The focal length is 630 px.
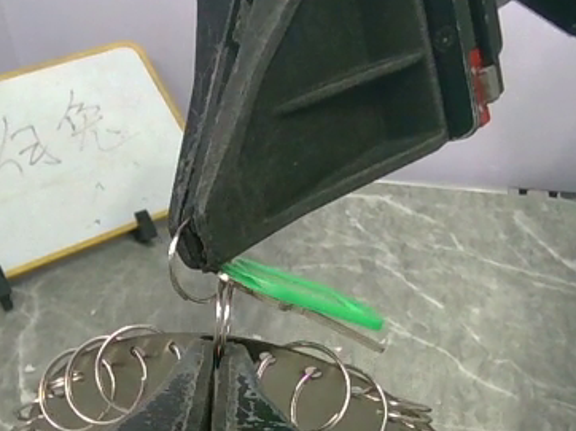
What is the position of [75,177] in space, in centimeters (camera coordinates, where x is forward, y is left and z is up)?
(61.4, 21.1, 3.8)

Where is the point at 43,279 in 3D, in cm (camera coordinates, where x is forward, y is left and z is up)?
(58.5, 23.6, -6.1)

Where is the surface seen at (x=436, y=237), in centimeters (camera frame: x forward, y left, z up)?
(60.5, -14.1, -2.2)

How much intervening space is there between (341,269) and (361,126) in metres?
0.412

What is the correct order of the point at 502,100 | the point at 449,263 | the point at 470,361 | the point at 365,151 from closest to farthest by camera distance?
the point at 365,151
the point at 470,361
the point at 449,263
the point at 502,100

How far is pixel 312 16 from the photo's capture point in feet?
0.506

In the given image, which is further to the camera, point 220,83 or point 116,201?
point 116,201

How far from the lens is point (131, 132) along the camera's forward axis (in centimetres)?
65.4

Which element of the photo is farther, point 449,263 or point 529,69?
point 529,69

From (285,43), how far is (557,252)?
498mm

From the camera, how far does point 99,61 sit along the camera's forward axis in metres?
0.684

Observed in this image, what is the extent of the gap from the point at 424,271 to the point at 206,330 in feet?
0.658

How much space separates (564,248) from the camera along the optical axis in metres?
0.579

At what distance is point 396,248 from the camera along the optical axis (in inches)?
23.29

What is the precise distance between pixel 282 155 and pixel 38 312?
472 mm

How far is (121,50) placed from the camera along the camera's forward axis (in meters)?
0.698

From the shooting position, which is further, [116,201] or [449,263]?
[116,201]

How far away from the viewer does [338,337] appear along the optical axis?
0.496 meters

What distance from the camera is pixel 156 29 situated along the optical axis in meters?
0.744

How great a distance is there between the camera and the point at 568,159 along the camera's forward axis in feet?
2.272

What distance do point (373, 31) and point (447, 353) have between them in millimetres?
359

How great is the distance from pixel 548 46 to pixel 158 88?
0.396 m

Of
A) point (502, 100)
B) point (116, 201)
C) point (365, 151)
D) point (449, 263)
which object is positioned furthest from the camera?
point (502, 100)
